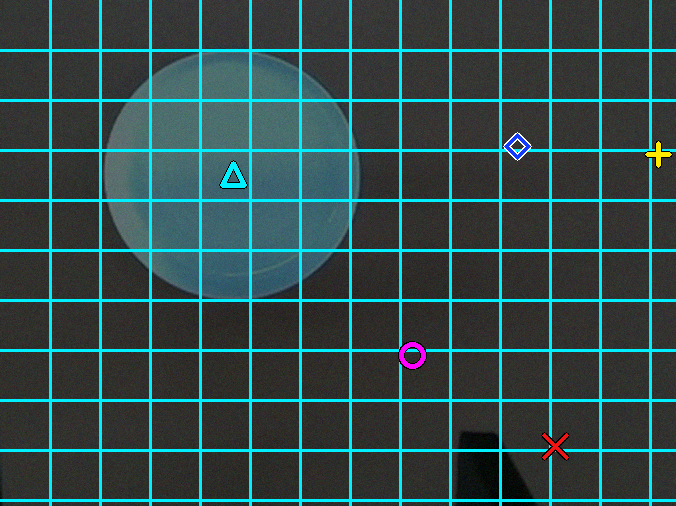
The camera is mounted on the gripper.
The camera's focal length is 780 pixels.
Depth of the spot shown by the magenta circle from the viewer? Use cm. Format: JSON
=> {"estimate_cm": 63}
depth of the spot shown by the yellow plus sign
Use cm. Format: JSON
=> {"estimate_cm": 59}
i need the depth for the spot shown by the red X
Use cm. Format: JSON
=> {"estimate_cm": 66}
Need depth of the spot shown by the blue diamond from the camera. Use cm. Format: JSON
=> {"estimate_cm": 59}
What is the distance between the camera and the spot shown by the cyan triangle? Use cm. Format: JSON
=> {"estimate_cm": 57}
